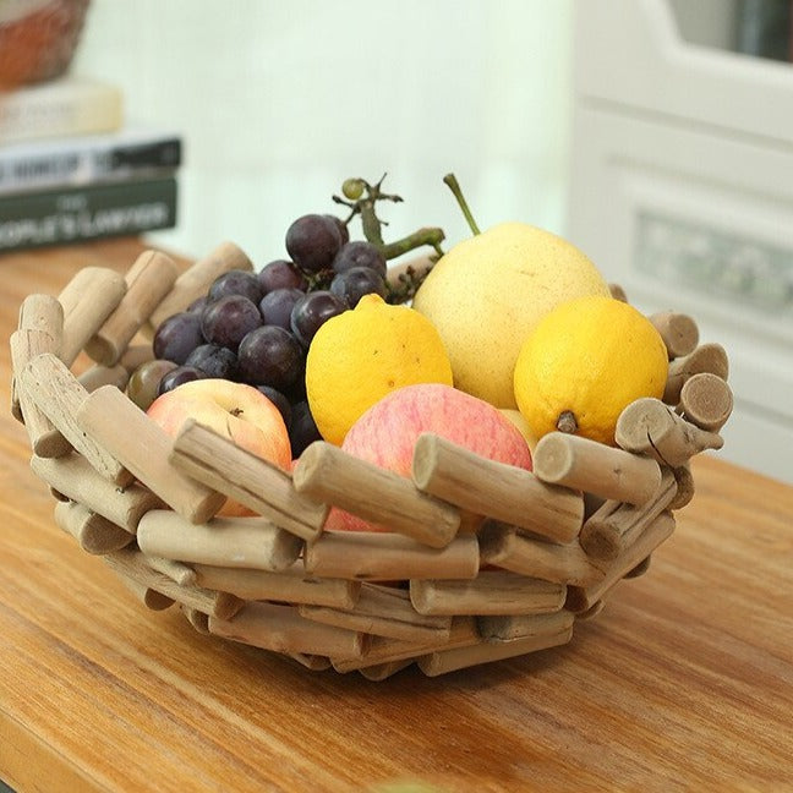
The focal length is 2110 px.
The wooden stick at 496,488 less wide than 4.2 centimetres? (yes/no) yes
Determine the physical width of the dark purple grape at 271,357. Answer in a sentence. To grasp the dark purple grape at 271,357, the gripper must open about 2.7 centimetres.
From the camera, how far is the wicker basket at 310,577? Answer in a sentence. The wicker basket at 310,577 sits 81.0 centimetres from the camera.
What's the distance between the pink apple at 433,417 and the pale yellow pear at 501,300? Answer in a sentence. Measured in 3D, the distance from the pink apple at 433,417 to the pale yellow pear at 501,300 is 14.3 centimetres.
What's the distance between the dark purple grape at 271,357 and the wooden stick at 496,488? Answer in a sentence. The wooden stick at 496,488 lies at a distance from the dark purple grape at 271,357 of about 17.1 centimetres.
